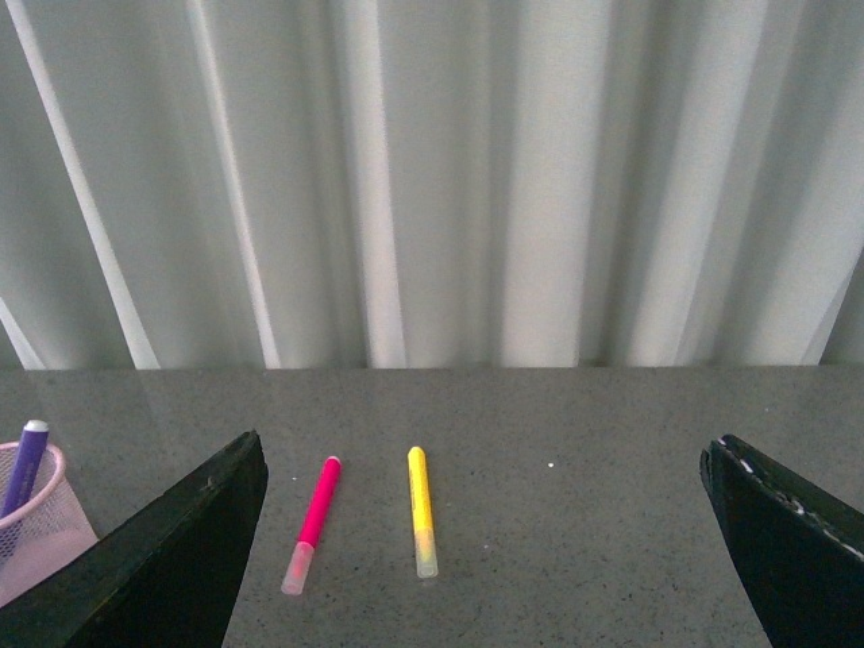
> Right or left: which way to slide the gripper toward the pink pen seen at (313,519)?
Left
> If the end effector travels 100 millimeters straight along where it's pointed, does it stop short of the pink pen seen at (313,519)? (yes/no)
Yes
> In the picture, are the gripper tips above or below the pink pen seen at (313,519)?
Above
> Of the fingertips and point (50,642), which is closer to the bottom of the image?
Point (50,642)
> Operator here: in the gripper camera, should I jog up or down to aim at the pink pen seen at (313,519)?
Down
